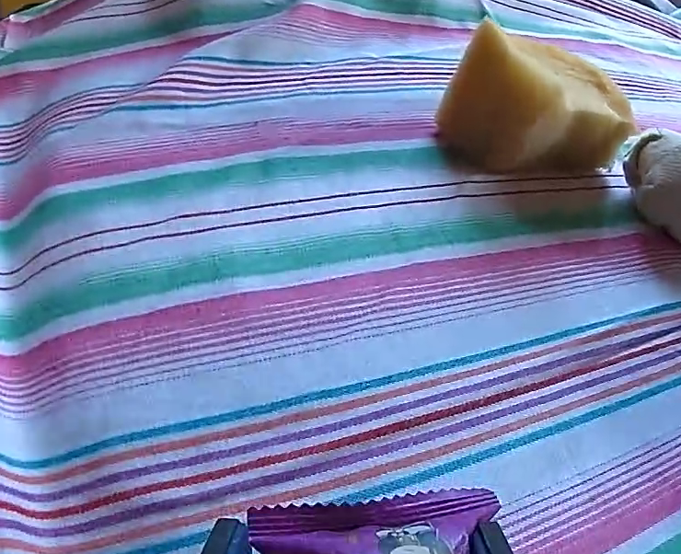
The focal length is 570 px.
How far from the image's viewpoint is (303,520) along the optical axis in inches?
4.28

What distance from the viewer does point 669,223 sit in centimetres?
22.2

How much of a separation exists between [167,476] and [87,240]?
0.092m

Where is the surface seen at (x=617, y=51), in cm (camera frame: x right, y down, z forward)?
(20.4, -18.0, 37.1)

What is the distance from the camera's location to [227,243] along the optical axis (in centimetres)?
18.7

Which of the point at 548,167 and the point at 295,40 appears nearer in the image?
the point at 548,167

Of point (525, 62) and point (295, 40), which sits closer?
point (525, 62)

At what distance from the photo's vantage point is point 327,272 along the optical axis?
18.4cm

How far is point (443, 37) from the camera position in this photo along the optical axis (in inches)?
12.63

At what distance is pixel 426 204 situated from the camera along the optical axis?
215 mm

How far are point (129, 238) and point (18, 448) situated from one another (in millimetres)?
80

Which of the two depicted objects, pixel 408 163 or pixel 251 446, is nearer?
pixel 251 446

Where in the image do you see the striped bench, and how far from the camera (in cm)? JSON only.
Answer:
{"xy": [174, 312], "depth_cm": 16.6}

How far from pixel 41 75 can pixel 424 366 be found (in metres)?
0.246

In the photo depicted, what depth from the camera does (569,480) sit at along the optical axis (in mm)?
146

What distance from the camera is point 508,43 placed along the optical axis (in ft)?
0.710

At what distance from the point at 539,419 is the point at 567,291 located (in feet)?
0.195

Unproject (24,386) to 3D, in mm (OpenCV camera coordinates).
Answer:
(-92, 28, 144)
